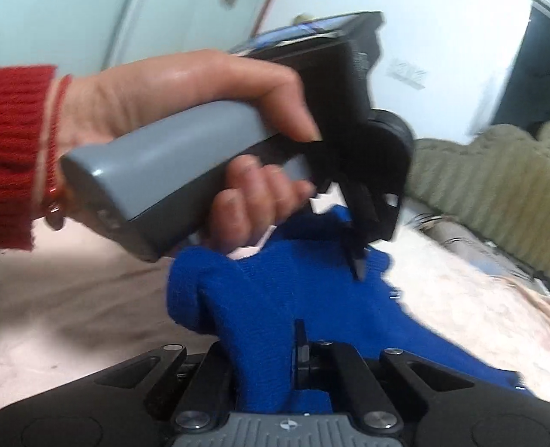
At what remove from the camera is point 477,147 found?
4.002 feet

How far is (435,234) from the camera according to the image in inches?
46.10

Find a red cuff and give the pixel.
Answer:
(4, 153)

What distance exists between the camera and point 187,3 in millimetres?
908

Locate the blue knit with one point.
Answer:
[291,290]

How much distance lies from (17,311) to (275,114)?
0.189 m

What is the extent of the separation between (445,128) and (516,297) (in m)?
0.992

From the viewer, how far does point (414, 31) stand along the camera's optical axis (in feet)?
3.975

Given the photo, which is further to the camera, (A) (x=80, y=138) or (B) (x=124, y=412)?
(A) (x=80, y=138)

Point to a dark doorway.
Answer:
(548, 71)

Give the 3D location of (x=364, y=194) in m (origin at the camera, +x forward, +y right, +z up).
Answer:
(0.202, 0.057, 0.019)

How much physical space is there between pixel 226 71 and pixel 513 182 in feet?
5.077

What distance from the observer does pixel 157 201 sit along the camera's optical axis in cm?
11.3

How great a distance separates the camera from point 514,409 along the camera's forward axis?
0.046m

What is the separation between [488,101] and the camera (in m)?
1.192

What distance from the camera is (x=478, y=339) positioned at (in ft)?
1.061

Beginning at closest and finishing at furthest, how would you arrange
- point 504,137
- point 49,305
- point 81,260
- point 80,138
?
point 80,138 → point 49,305 → point 81,260 → point 504,137

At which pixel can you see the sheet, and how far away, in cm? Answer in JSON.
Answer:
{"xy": [484, 307], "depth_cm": 42.7}

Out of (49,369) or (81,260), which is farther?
(81,260)

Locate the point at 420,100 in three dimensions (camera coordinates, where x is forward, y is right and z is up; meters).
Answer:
(1.294, 0.654, 0.578)

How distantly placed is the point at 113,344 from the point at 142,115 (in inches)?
5.01
